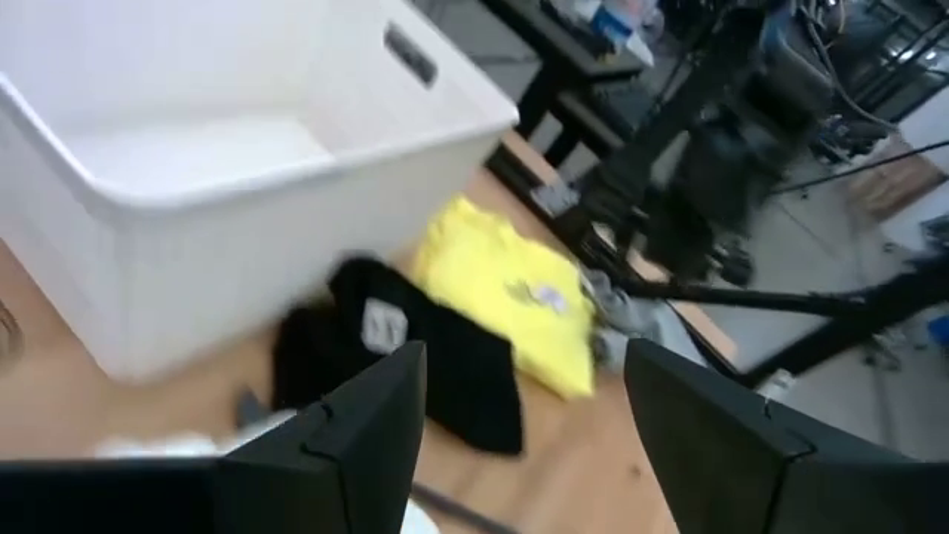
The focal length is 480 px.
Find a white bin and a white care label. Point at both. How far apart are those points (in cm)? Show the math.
White bin: pixel (232, 143), depth ≈ 55.0 cm
White care label: pixel (383, 318), depth ≈ 43.7 cm
Difference in the image plane ≈ 27.4 cm
Depth difference = 55.0 - 43.7 = 11.3 cm
Straight-line distance = √(difference in the image plane² + depth difference²) = √(27.4² + 11.3²) = 29.6 cm
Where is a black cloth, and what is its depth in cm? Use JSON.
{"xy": [321, 353], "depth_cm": 41.9}
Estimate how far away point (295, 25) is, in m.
0.553
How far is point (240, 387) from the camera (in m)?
0.399
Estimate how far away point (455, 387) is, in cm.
45.9
